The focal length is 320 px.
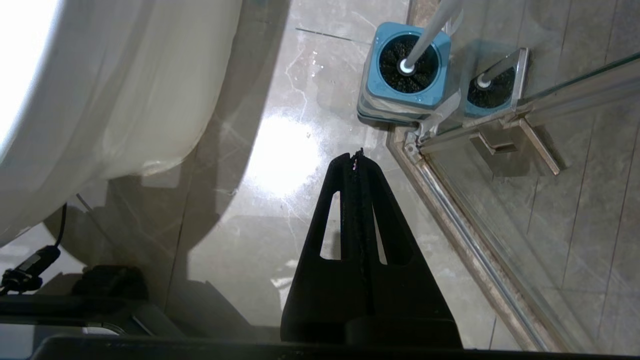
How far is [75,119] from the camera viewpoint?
234mm

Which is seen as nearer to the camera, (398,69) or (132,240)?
(398,69)

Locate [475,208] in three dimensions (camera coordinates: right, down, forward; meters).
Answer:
(0.256, 0.046, 0.533)

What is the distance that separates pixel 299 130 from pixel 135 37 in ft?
1.064

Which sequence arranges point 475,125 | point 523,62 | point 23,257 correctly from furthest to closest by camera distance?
point 23,257 → point 475,125 → point 523,62

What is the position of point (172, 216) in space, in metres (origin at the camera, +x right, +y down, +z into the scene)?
(-0.266, 0.064, 0.572)

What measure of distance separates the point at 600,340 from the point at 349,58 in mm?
651

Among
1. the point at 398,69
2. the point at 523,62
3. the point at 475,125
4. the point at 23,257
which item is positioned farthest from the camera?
the point at 23,257

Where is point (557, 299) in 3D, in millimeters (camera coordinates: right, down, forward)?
(392, 198, 527)

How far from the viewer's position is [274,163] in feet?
1.893

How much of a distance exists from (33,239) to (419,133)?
2.289ft

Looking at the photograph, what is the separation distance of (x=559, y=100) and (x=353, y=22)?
453mm

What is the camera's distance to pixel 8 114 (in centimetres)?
17.8

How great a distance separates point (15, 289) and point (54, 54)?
397 mm

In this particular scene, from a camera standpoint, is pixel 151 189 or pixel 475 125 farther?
pixel 151 189

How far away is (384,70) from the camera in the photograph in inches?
17.04

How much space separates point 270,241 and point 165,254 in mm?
188

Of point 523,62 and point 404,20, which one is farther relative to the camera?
point 404,20

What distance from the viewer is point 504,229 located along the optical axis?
518mm

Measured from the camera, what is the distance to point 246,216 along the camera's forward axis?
574mm

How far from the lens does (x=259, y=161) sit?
577mm

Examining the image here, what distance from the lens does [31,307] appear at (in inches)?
13.55

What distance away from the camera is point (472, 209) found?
539mm
